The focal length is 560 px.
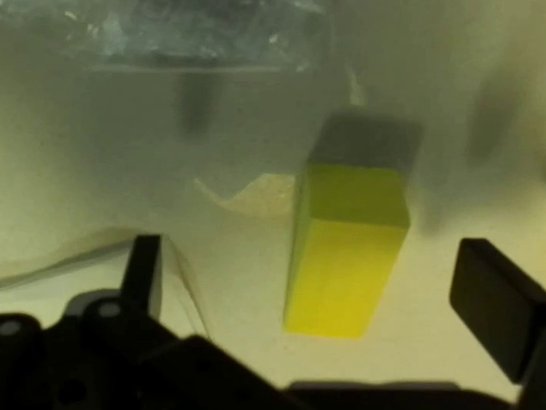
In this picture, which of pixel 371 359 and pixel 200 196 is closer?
pixel 200 196

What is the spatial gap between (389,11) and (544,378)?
0.366 feet

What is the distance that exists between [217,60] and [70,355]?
9.9 cm

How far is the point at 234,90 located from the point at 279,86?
0.014 meters

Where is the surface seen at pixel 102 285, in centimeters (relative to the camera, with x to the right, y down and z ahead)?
(-6.0, 2.8, 19.3)

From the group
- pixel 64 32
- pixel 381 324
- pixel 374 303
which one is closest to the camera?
pixel 64 32

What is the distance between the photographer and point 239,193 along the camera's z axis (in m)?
0.187

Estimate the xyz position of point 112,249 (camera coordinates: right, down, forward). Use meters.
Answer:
(-0.055, 0.015, 0.189)

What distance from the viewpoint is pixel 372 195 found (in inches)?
6.96

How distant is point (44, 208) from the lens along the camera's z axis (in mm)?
184

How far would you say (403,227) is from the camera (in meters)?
0.169

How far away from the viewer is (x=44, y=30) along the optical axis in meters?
0.161

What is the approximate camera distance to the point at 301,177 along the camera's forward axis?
0.187 metres

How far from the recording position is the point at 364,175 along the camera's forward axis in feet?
0.601

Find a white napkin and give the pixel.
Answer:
(37,309)

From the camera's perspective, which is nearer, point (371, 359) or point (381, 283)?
point (381, 283)

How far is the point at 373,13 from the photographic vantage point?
0.169m

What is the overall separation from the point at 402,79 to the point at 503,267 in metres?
0.064
